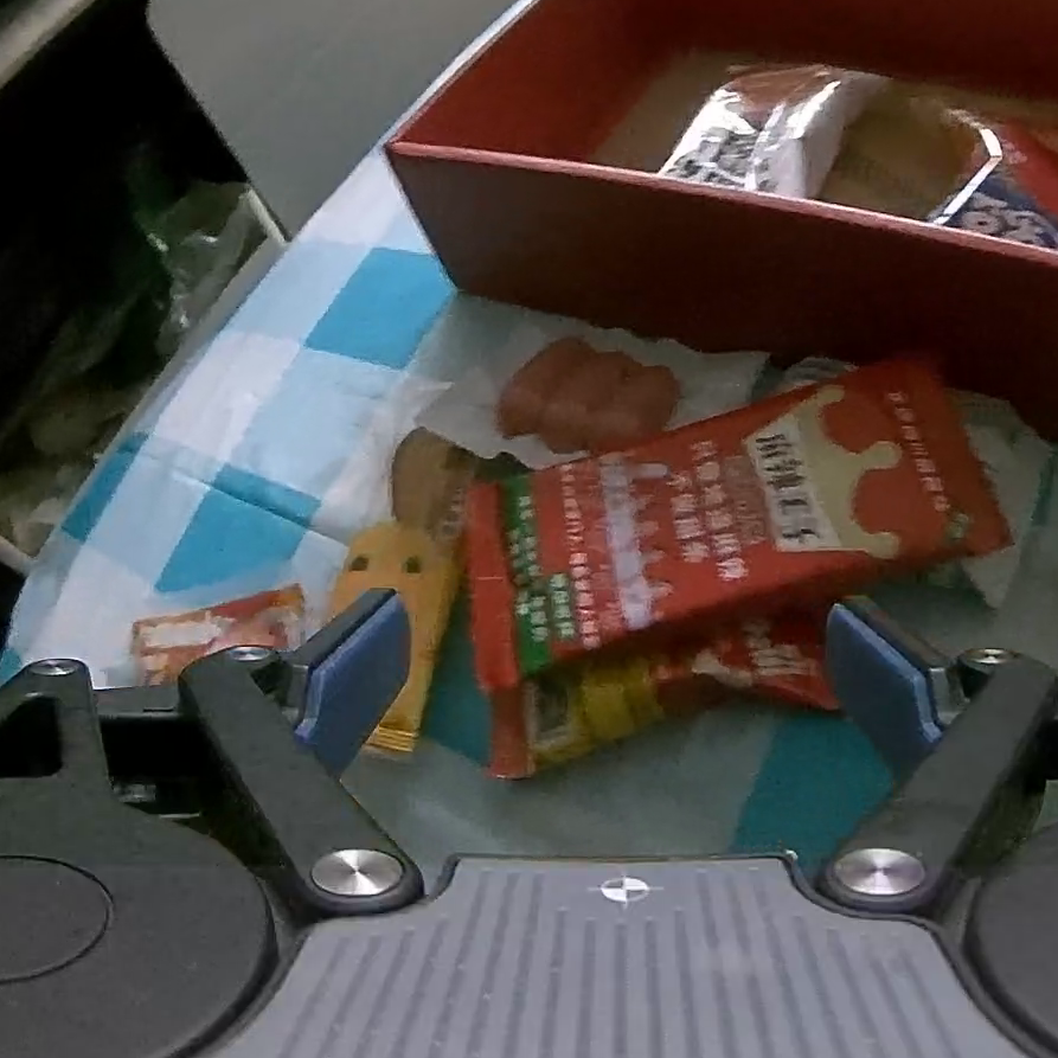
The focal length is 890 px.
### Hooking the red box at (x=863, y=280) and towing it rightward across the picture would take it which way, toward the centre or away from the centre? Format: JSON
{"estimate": "away from the centre"}

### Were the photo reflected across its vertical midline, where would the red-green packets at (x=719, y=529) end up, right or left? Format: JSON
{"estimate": "left"}

